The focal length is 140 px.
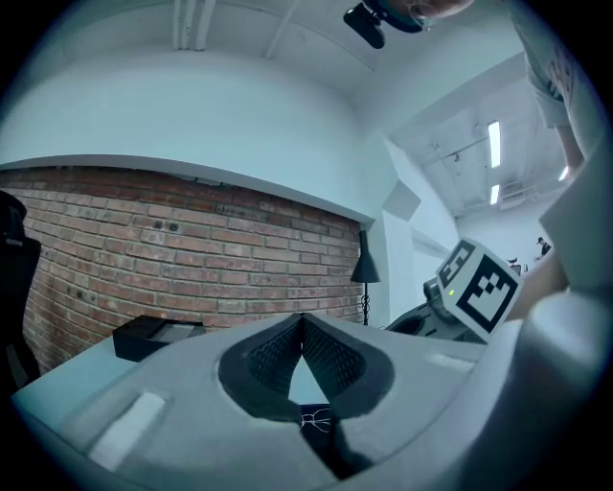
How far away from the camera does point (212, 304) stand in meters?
0.49

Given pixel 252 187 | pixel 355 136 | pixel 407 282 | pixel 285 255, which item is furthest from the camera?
pixel 355 136

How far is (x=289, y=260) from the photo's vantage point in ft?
2.29

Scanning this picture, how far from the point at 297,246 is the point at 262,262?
0.633ft

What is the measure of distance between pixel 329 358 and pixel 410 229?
1.30 meters

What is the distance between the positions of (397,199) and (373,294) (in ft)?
2.14

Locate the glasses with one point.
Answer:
[315,419]

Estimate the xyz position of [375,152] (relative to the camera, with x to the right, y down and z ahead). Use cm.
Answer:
(52.1, -67.6, 90.2)

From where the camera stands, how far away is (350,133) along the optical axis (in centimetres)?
103.7

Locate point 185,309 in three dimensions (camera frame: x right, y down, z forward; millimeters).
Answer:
(-463, 251, 435)

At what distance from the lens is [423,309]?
0.15 metres

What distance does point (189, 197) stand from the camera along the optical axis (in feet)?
1.69

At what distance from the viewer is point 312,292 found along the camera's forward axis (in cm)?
72.7

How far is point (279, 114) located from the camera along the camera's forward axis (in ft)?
2.25

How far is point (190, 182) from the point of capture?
521 millimetres

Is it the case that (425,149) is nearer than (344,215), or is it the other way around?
(344,215)

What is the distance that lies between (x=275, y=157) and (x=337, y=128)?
729 millimetres
